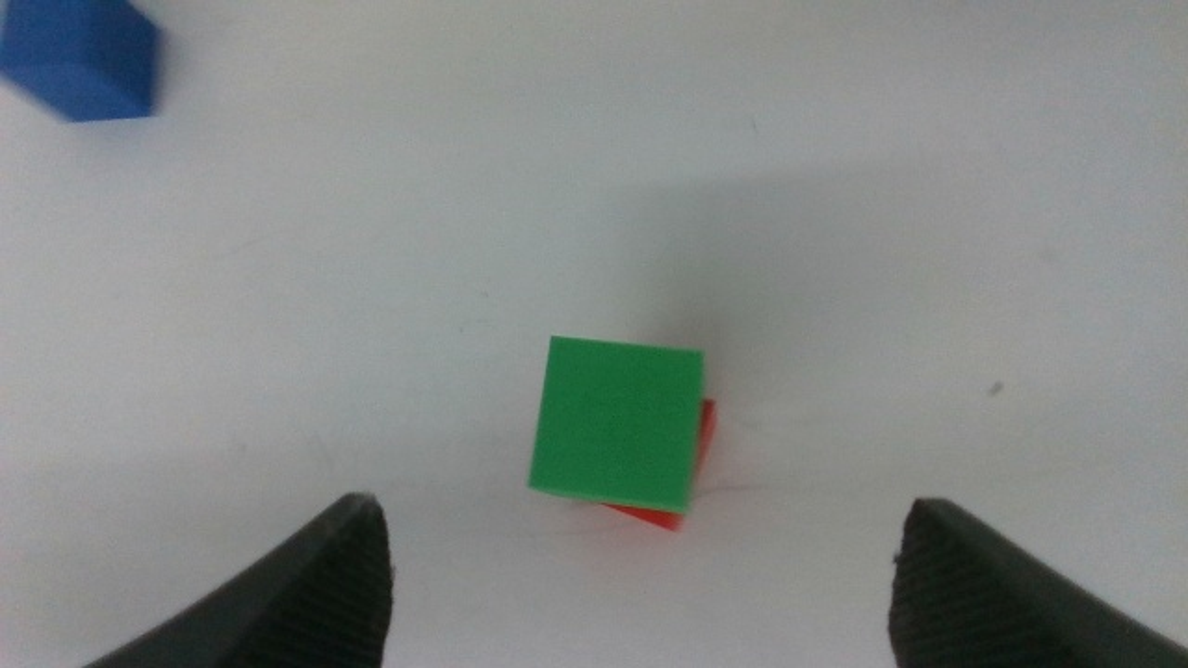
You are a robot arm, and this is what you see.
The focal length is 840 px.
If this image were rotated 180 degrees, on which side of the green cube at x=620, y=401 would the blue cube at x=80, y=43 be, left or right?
right
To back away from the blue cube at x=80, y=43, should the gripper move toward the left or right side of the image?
right
